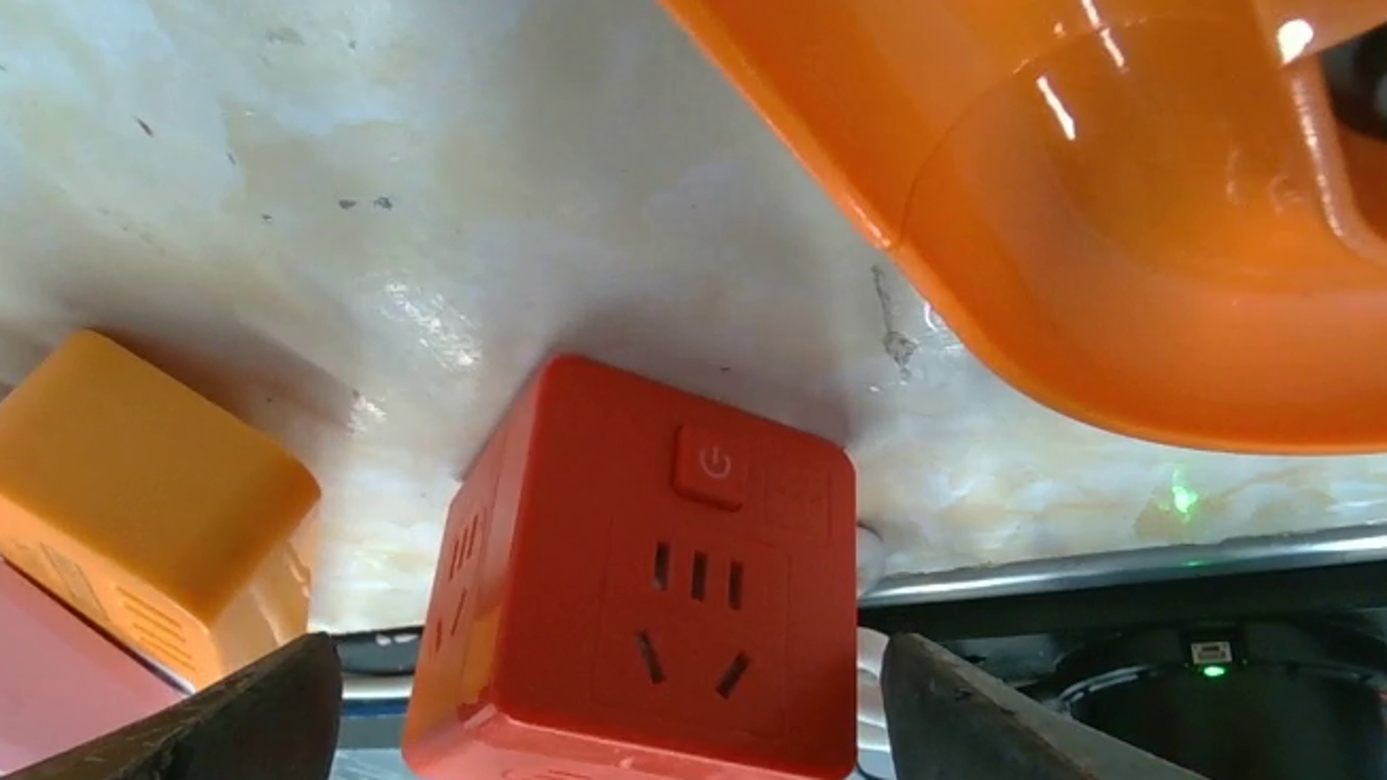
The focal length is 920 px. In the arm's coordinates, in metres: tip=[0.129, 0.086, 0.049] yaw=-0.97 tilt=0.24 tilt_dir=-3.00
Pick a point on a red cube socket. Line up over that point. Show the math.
Red cube socket: pixel (651, 591)
Where the gripper would land: (613, 641)
Error right in the image ≈ 0.004 m
Error up in the image ≈ 0.015 m
Image right, in the arm's axes = (cos(yaw), sin(yaw)) = (cos(-0.97), sin(-0.97)) = (0.565, -0.825)
Image up, in the arm's axes = (-sin(yaw), cos(yaw)) = (0.825, 0.565)
Move = error right × image right + error up × image up = 0.004 × (0.565, -0.825) + 0.015 × (0.825, 0.565) = (0.015, 0.005) m
New position = tip + move = (0.129, 0.086) + (0.015, 0.005) = (0.144, 0.091) m
Distance to move = √(0.015² + 0.005²) = 0.016 m
Lined up already (within 0.02 m)? 0.016 < 0.02, so yes
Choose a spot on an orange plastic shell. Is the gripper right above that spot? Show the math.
Orange plastic shell: pixel (1118, 232)
Where the gripper would land: (613, 641)
Error right in the image ≈ 0.047 m
Error up in the image ≈ 0.077 m
Image right, in the arm's axes = (cos(yaw), sin(yaw)) = (cos(-0.97), sin(-0.97)) = (0.565, -0.825)
Image up, in the arm's axes = (-sin(yaw), cos(yaw)) = (0.825, 0.565)
Move = error right × image right + error up × image up = 0.047 × (0.565, -0.825) + 0.077 × (0.825, 0.565) = (0.090, 0.005) m
New position = tip + move = (0.129, 0.086) + (0.090, 0.005) = (0.219, 0.091) m
Distance to move = √(0.090² + 0.005²) = 0.090 m
Lined up (within 0.02 m)? 0.090 ≥ 0.02, so no
